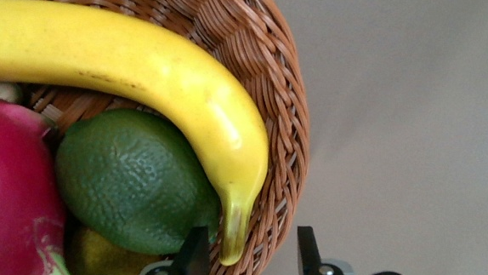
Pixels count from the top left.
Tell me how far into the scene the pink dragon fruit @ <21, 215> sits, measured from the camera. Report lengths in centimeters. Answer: In this image, the depth of the pink dragon fruit @ <21, 215> is roughly 12.2 centimeters.
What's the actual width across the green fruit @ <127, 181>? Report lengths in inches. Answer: To grasp the green fruit @ <127, 181>, the gripper must open about 2.2 inches.
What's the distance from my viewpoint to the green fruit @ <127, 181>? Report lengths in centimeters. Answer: The green fruit @ <127, 181> has a depth from the camera of 13.4 centimeters.
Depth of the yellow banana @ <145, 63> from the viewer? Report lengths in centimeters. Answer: The camera sees the yellow banana @ <145, 63> at a depth of 13.6 centimeters.
